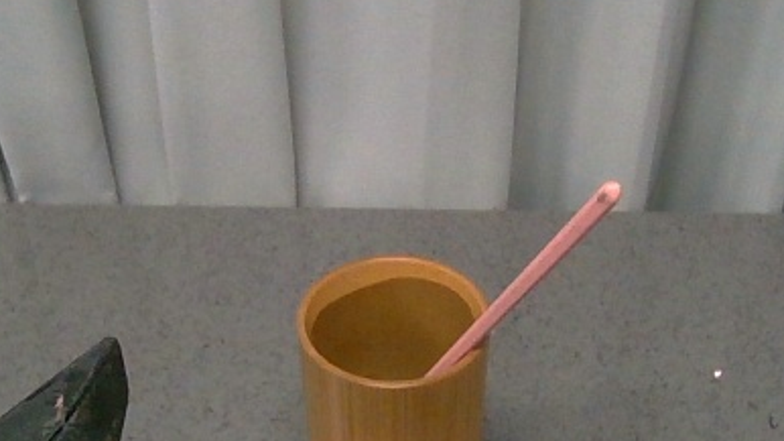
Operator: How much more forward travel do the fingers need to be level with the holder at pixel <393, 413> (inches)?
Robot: 6.0 inches forward.
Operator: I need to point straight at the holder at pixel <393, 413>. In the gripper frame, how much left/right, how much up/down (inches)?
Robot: 0.1 inches left, 6.7 inches down.
